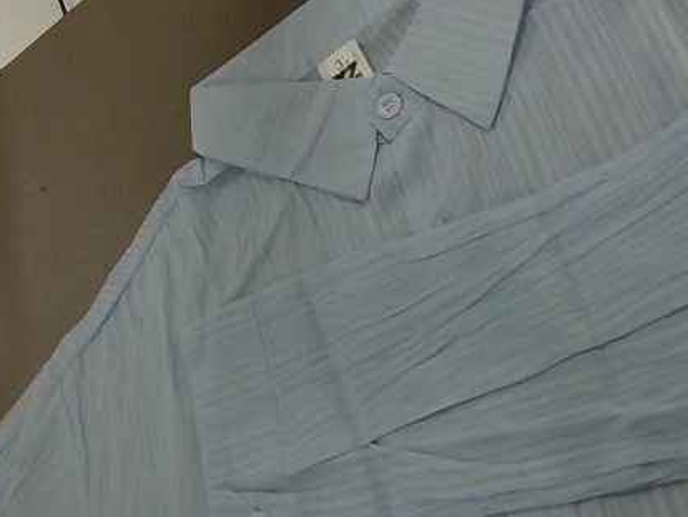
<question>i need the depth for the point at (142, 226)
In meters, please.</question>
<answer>0.442 meters</answer>
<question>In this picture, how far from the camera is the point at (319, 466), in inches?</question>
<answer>13.8 inches</answer>
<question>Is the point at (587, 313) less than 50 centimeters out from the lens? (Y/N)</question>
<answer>Y</answer>
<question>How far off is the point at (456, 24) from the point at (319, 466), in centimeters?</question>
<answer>21.1 centimeters</answer>
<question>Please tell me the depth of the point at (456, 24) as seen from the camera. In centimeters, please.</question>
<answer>35.2 centimeters</answer>
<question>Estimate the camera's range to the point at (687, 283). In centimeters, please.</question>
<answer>28.0 centimeters</answer>
